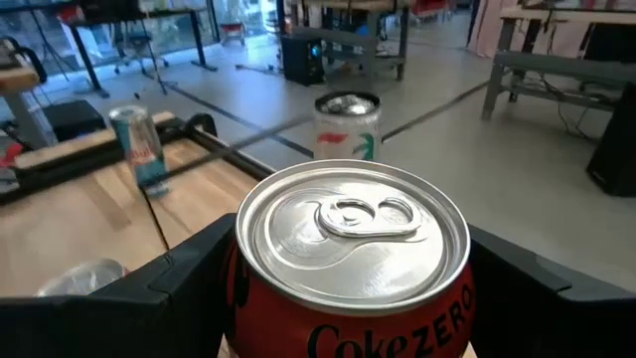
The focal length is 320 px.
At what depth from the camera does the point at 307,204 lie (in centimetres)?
8.3

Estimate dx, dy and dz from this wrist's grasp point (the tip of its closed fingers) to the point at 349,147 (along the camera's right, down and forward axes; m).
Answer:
(0.014, -0.041, 0.140)

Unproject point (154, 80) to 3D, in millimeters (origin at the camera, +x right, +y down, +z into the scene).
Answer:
(-1992, -1184, 3929)

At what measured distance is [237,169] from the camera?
0.570 meters

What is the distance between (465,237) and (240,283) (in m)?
0.053

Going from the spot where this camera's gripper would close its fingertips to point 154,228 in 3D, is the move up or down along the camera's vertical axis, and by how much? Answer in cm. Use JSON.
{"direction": "down", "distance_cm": 5.3}

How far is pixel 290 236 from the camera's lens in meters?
0.074

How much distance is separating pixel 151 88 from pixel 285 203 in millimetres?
4193

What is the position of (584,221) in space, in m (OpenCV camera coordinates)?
(1.349, 0.224, 1.609)

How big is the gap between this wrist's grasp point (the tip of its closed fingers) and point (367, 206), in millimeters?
29

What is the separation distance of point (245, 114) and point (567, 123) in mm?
2585

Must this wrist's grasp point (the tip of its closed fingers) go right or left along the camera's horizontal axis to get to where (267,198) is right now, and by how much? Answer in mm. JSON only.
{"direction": "left", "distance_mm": 23}

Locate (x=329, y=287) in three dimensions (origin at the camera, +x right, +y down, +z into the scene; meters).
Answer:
(0.002, 0.022, 0.063)

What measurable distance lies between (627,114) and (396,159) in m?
1.211

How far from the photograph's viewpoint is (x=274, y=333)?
2.48 inches

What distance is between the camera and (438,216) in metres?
0.083

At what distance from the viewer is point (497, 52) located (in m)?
2.305

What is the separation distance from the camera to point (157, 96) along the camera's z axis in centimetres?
341.7

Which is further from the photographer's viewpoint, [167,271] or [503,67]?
[503,67]

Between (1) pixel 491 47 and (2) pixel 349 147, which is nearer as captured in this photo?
(2) pixel 349 147

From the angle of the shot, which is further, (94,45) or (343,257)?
(94,45)

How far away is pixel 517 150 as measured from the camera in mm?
2198

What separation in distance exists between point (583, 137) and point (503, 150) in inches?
25.27

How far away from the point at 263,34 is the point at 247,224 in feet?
18.501

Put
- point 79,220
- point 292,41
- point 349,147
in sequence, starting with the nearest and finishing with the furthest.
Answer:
point 349,147
point 79,220
point 292,41

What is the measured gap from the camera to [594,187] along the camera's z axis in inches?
72.01

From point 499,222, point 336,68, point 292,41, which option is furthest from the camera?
point 336,68
